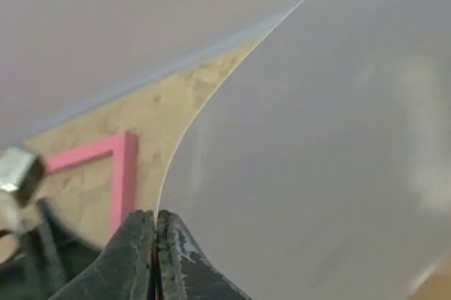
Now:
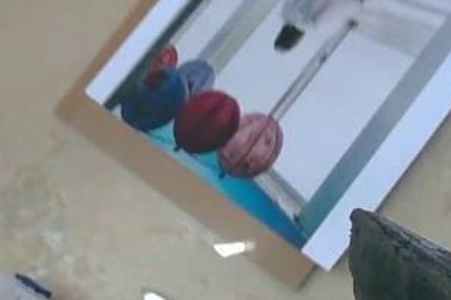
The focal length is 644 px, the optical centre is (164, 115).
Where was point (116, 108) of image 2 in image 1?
out of view
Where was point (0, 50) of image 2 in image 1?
hidden
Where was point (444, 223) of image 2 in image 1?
out of view
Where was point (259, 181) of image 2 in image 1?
out of view
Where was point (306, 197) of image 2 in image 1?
out of view
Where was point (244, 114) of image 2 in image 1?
out of view
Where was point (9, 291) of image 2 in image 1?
out of view
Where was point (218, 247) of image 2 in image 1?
out of view
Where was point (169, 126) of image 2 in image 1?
out of view
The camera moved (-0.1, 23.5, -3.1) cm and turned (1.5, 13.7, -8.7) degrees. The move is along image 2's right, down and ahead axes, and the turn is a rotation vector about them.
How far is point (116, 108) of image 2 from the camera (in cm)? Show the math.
Match in image 1: out of view, so can't triangulate
Depth ≈ 60.6 cm
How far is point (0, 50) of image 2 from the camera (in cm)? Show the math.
Match in image 1: hidden, so can't triangulate
Depth ≈ 71.9 cm
